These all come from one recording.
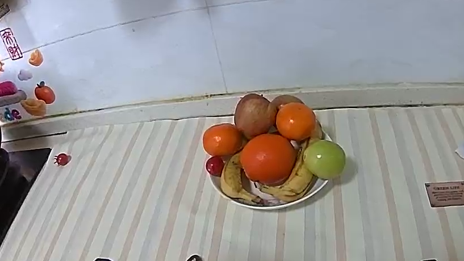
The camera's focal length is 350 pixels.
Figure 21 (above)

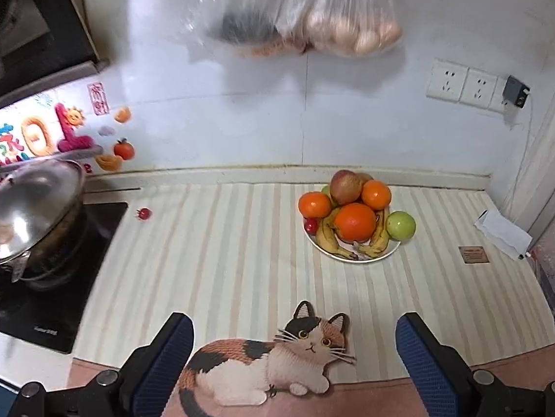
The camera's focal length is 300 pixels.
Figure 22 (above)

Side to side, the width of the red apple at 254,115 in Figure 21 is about 6cm.
